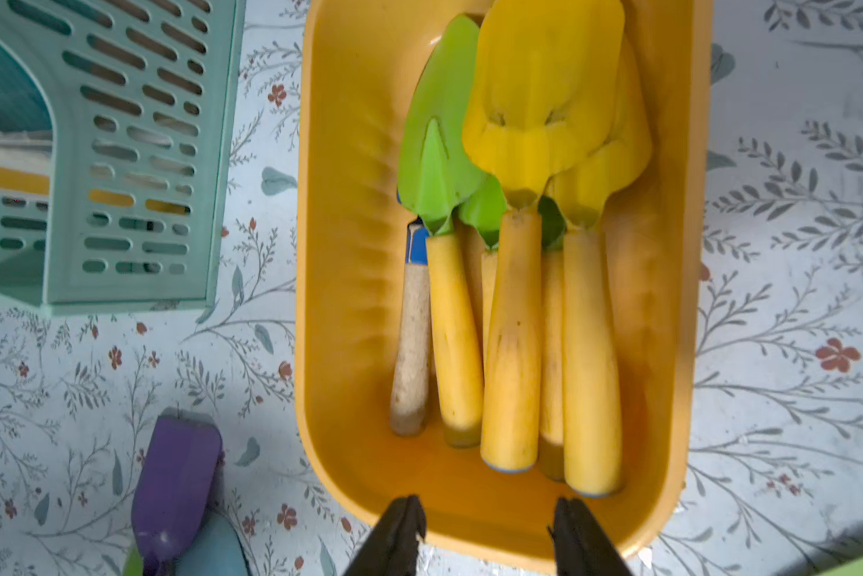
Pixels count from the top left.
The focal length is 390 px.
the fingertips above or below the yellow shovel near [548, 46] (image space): Below.
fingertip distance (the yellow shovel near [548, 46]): 16.5 centimetres.
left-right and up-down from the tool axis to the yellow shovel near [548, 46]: Right: 2.3 centimetres, up: 10.2 centimetres.
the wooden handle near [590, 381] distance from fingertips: 7.6 centimetres.
